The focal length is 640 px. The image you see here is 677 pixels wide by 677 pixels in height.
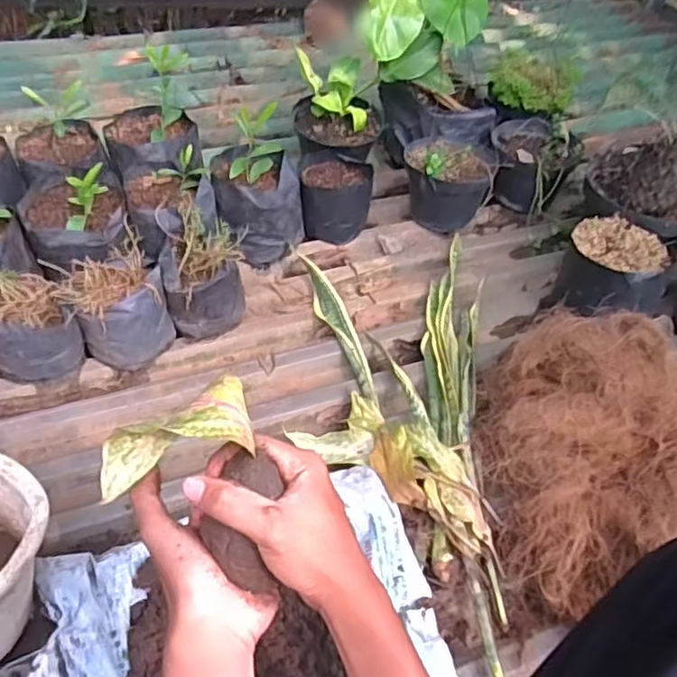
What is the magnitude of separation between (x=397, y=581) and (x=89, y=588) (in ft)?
1.074

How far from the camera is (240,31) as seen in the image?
1.686m

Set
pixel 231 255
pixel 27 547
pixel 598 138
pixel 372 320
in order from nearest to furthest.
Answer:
pixel 27 547, pixel 231 255, pixel 372 320, pixel 598 138

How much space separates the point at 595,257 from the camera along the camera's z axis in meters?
0.956

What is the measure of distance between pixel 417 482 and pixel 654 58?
2.800ft

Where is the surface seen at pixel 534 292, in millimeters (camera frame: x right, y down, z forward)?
(334, -78, 1090)

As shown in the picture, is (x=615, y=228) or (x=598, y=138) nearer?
(x=615, y=228)

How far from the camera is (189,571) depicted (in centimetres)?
39.4

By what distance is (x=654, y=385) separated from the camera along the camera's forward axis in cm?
77.8

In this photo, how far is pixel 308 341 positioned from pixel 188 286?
209 millimetres

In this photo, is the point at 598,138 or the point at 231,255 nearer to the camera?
the point at 231,255

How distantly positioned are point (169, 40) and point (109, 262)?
3.016ft

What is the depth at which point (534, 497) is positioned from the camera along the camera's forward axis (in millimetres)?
732

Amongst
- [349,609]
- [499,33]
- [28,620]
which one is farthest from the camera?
[499,33]

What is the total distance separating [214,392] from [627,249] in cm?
79.0

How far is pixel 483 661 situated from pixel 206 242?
26.22 inches

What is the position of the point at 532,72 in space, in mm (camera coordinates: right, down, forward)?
(388, -533, 1283)

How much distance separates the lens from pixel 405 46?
107.9 cm

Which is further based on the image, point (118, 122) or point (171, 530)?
point (118, 122)

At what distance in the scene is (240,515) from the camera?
37.9 centimetres

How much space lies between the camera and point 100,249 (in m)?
0.960

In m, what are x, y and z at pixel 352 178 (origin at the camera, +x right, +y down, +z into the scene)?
(0.025, -0.282, 1.127)

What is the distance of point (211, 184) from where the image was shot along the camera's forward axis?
3.419ft
